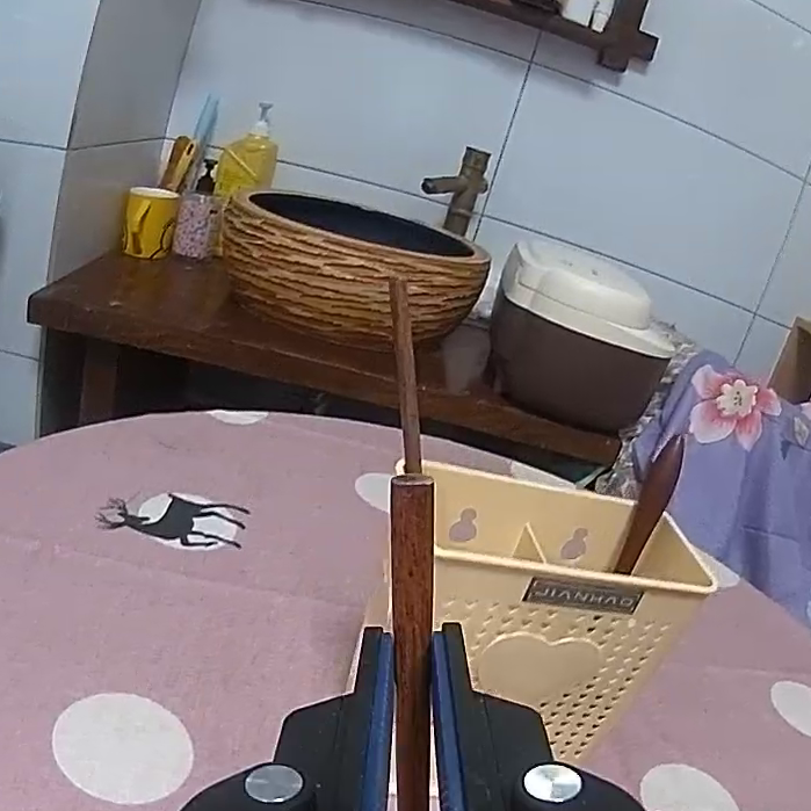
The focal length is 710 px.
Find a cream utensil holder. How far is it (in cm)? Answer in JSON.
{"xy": [562, 637], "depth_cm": 29.4}
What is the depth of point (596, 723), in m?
0.334
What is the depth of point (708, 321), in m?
1.336
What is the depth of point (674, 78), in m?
1.113
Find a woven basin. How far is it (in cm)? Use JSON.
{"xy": [310, 260], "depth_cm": 84.2}
